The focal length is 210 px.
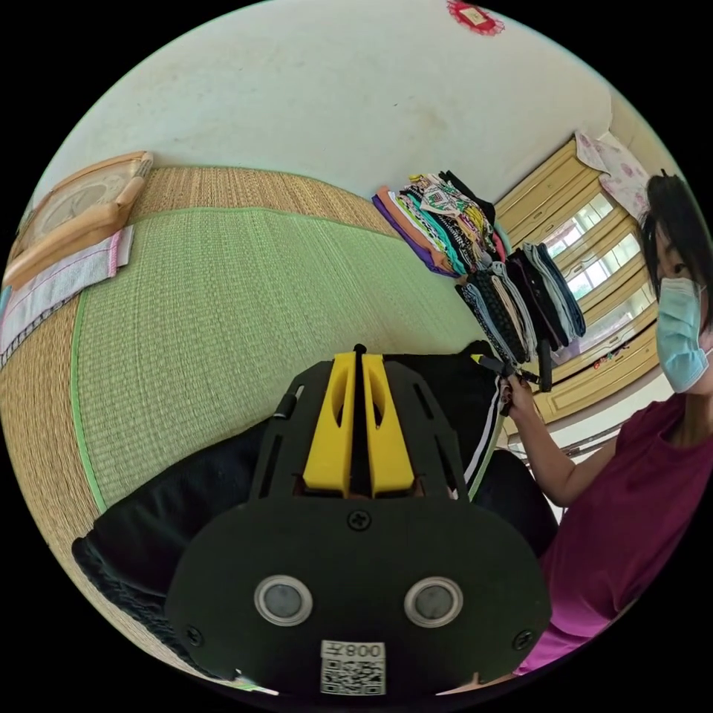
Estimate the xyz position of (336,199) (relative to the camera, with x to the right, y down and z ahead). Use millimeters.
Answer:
(-98, -641, 674)

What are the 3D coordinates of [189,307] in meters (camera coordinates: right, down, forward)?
(-0.256, -0.081, 0.242)

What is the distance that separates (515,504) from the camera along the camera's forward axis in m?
0.38

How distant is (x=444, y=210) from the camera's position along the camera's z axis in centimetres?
72.9

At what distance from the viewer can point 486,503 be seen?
39.9cm

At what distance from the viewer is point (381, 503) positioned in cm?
5.1

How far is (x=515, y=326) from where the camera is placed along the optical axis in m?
0.83

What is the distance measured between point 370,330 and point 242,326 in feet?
0.84

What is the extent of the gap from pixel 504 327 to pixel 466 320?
0.22 m

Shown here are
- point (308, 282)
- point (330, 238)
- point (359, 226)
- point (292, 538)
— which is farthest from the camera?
point (359, 226)

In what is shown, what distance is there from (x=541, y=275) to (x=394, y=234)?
2.287 feet

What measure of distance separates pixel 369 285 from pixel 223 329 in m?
0.37

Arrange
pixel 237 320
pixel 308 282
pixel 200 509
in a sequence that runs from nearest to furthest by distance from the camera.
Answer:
pixel 200 509, pixel 237 320, pixel 308 282

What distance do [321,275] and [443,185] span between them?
0.80 meters

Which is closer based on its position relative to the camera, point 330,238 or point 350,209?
point 330,238

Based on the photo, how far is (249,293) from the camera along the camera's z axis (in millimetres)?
315

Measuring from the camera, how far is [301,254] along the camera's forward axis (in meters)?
0.43

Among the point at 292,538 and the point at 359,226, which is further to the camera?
the point at 359,226

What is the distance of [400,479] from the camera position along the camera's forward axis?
2.47 inches

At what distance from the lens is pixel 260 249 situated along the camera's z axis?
36.6 centimetres

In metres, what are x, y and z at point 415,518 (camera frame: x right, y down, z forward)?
(0.015, 0.043, 0.047)

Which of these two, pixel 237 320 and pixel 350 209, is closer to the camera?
pixel 237 320

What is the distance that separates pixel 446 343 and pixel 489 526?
0.65 m
